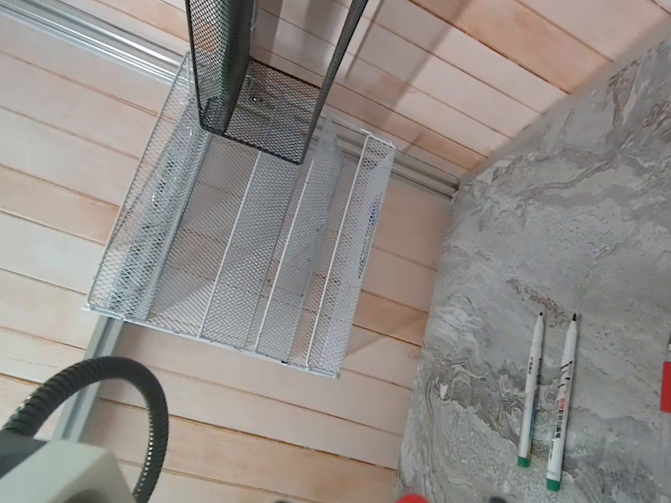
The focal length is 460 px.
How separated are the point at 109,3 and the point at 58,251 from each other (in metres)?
0.32

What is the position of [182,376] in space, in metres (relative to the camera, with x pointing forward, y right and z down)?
(0.669, -0.213, 0.168)

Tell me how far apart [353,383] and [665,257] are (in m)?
0.50

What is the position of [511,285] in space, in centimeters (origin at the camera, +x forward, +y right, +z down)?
(49.3, 19.9, 3.6)

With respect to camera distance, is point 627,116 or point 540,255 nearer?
point 627,116

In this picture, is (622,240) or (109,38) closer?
(622,240)

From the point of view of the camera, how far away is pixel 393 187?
0.79 m

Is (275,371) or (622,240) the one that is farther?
(275,371)

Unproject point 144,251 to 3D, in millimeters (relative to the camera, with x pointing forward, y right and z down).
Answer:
(596, -233, 1)

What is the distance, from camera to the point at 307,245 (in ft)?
2.21

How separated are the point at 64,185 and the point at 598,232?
681 millimetres

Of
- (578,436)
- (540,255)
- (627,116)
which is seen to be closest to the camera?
(578,436)

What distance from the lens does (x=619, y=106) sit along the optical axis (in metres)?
0.40

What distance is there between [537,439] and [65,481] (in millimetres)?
369

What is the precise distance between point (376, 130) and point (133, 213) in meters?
0.38

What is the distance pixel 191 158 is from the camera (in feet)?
2.08

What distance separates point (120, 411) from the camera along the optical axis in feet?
2.11

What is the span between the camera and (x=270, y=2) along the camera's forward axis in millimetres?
573

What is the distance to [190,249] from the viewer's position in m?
0.68

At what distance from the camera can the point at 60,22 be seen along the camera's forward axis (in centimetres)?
69.5

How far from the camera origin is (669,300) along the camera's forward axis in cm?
28.8

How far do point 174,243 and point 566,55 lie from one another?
1.803 feet

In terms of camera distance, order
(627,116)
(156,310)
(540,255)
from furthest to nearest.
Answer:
(156,310) → (540,255) → (627,116)
